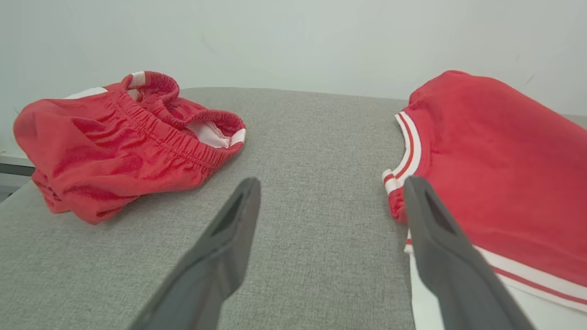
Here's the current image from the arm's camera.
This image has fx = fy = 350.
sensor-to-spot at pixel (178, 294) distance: 71 millimeters
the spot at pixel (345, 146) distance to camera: 345 millimeters
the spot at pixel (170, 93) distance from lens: 351 millimeters
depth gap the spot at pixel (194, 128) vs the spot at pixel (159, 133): 69 millimeters
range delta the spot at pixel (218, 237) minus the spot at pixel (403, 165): -219 millimeters
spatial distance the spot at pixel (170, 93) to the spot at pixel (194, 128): 39 millimeters
